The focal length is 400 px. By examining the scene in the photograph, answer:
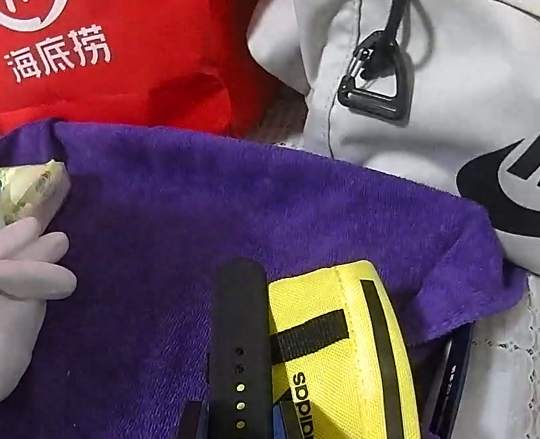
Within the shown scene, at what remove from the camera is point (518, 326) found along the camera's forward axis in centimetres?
16.2

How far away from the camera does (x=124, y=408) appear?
146 millimetres

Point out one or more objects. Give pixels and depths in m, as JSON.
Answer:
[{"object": "black watch strap", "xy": [239, 338], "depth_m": 0.131}, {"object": "grey Nike bag", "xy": [524, 98], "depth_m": 0.129}, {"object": "glove", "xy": [5, 280], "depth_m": 0.159}, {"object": "towel", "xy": [135, 260], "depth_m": 0.203}]

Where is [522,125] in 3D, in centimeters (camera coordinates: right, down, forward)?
(10.0, -4.3, 13.4)

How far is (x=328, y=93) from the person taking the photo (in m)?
0.186

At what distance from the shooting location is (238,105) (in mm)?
248

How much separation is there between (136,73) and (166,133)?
1.82 inches

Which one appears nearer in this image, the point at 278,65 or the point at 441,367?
the point at 441,367

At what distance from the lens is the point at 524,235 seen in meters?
0.159

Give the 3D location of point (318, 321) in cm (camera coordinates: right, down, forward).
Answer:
(1.6, 3.2, 12.5)

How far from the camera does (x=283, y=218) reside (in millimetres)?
204

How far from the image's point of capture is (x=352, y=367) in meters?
0.110

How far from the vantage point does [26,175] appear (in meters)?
0.219

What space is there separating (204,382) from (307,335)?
5.6 cm

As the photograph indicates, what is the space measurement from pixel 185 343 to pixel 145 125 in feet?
0.502

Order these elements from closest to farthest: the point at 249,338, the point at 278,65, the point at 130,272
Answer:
the point at 249,338 → the point at 130,272 → the point at 278,65

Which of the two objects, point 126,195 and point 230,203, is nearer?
point 230,203

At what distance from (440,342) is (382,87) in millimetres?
108
